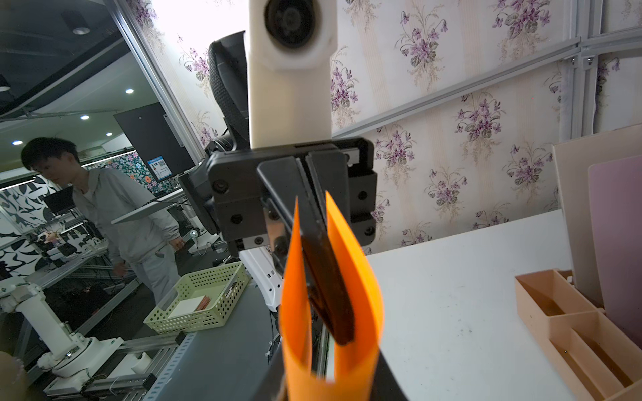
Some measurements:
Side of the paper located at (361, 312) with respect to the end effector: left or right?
Right

